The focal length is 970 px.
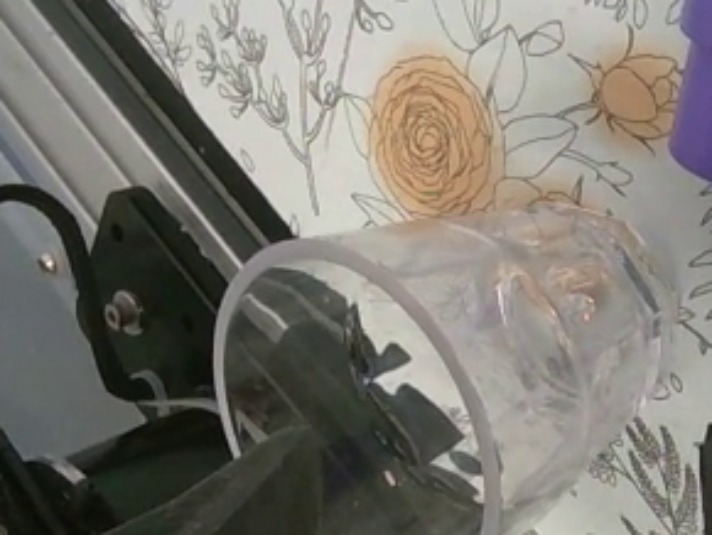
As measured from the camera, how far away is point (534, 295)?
0.513 ft

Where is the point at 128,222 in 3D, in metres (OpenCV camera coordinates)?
(-0.069, -0.014, 0.318)

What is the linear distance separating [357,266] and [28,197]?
18.6cm

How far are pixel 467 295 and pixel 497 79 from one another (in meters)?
0.074

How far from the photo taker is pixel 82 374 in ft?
1.255

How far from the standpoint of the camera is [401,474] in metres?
0.180

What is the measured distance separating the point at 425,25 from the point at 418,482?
10.0 centimetres

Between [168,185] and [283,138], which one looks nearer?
[283,138]

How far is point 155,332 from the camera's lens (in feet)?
1.067

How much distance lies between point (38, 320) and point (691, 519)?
0.916 ft

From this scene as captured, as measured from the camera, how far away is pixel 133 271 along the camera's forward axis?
1.064ft

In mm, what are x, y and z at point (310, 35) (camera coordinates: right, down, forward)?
(-10, -56, 243)

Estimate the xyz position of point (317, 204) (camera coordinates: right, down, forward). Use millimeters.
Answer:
(-9, -16, 257)

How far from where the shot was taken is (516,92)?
201mm

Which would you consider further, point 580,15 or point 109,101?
point 109,101

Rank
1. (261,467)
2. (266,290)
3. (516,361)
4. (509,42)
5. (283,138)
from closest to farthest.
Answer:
(261,467) < (516,361) < (266,290) < (509,42) < (283,138)

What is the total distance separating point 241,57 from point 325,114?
33 millimetres

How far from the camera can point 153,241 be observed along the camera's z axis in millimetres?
311

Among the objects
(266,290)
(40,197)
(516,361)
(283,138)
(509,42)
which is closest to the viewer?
(516,361)

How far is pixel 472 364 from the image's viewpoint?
0.136 meters

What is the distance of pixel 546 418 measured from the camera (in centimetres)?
14.6

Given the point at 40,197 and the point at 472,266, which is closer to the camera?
the point at 472,266

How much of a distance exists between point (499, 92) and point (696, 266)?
56 mm
